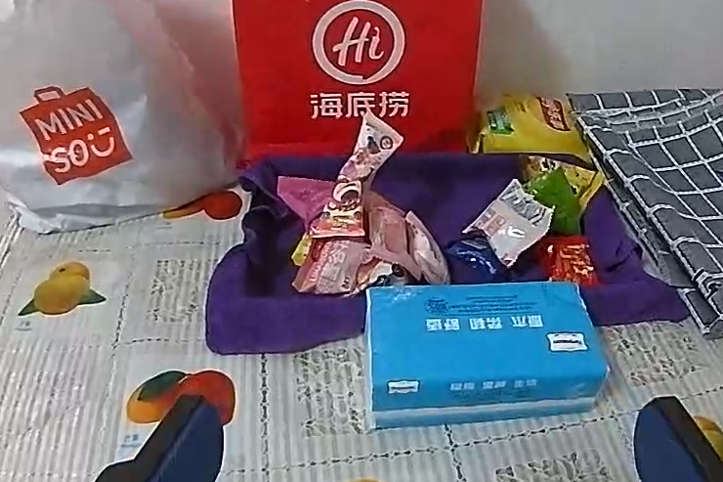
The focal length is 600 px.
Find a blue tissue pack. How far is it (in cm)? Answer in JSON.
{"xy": [495, 350], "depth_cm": 37.9}
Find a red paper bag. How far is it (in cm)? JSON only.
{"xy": [354, 6], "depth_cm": 50.5}
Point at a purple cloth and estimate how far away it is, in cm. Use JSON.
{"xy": [256, 311], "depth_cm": 42.8}
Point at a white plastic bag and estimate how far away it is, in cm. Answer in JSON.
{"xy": [72, 94], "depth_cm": 44.2}
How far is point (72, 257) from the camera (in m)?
0.50
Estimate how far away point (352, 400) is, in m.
0.41
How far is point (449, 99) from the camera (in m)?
0.58
